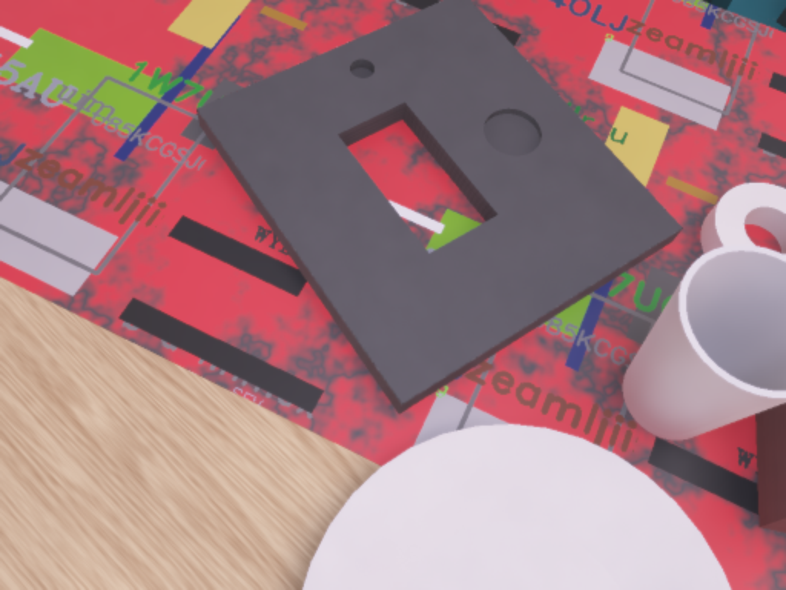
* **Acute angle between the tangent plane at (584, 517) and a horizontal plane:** 22°
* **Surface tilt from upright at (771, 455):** 0°
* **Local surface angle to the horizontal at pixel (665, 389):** 84°
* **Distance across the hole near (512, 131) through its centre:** 4cm
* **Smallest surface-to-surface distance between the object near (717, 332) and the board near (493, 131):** 4cm
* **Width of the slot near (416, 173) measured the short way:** 5cm
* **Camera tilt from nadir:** 27°
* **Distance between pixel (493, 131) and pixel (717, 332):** 17cm
